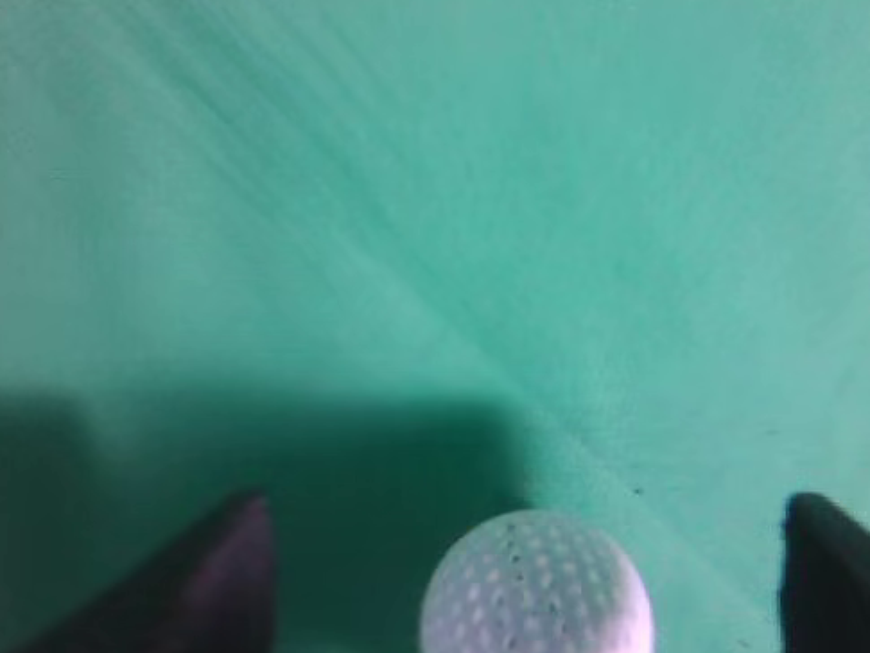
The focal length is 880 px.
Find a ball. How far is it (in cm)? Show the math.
Location: (537, 628)
Edges: (420, 632), (653, 632)
Size in the image = 653 - 420 = 233 px
True size ≈ 4.2 cm
Depth = focal length × true size / size in the image = 880 × 4.2 / 233 = 15.9 cm
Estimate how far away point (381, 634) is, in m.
0.198
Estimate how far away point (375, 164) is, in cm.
19.5
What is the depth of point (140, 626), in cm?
8.1
